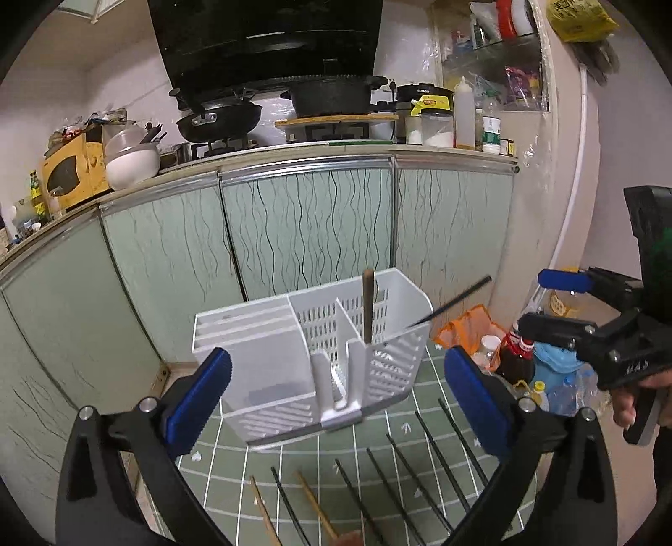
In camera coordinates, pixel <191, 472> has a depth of 9.0 inches.
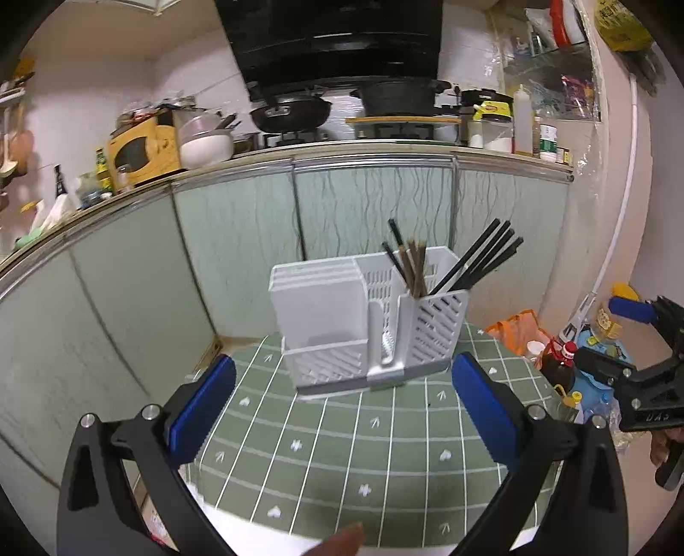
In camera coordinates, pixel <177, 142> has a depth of 31.7 inches.
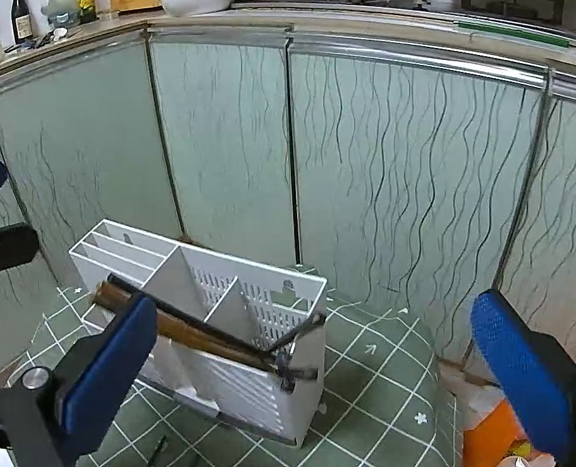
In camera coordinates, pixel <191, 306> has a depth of 14.2 inches.
